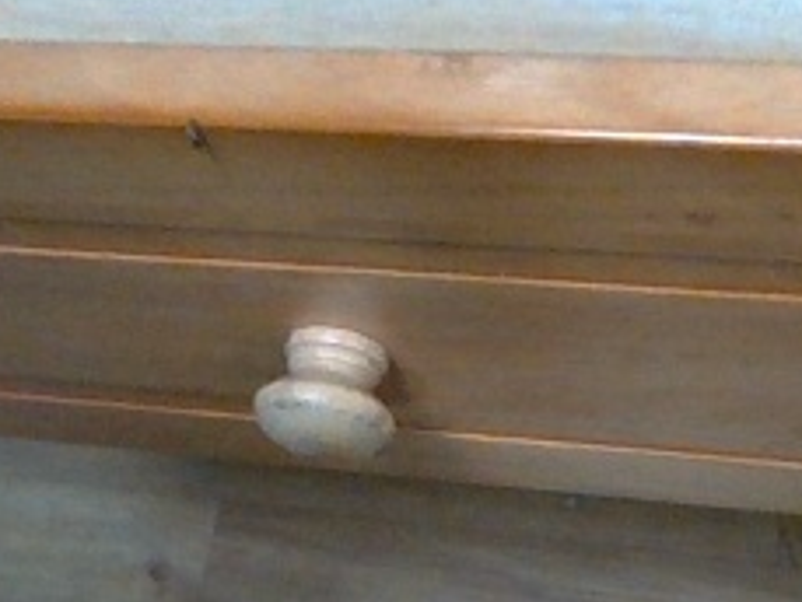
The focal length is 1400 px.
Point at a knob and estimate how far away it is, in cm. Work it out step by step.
Pixel: (320, 414)
Edge pixels: (325, 327), (325, 460)
Apparent size = 460 - 327 = 133 px
Actual size ≈ 2.3 cm
Depth = focal length · actual size / apparent size = 1400 · 2.3 / 133 = 24.2 cm
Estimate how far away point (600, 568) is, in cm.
58.0
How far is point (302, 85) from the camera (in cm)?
18.9
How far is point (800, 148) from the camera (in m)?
0.175
